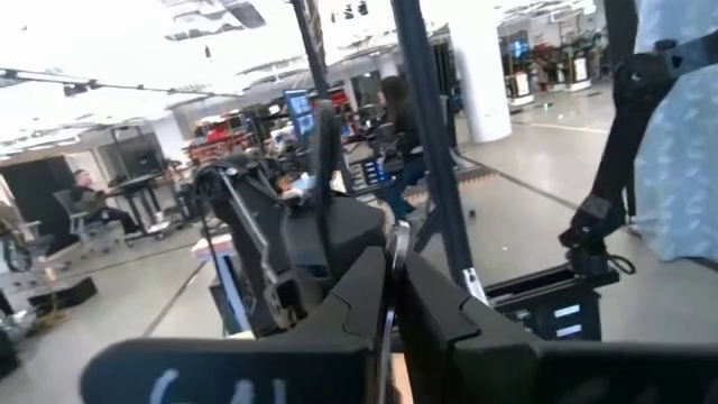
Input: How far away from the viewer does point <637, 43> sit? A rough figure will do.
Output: 186 centimeters
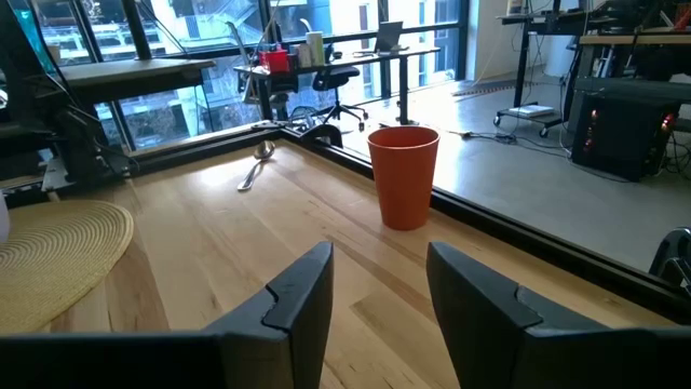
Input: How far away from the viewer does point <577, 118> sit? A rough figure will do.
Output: 256 centimeters
